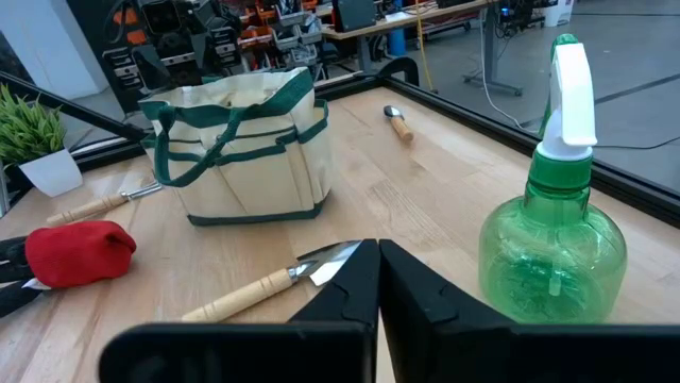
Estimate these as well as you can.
To bring the wooden-handled trowel seen at <320, 264> to the green spray bottle seen at <550, 239>, should the robot move it toward the left or the right side of the image?
=> right
Does moving the wooden-handled trowel seen at <320, 264> to where the green spray bottle seen at <550, 239> is mean moving it farther from the camera or closer to the camera?
=> closer
Gripper should approach the wooden-handled trowel seen at <320, 264>. Up or down in the image?
=> down
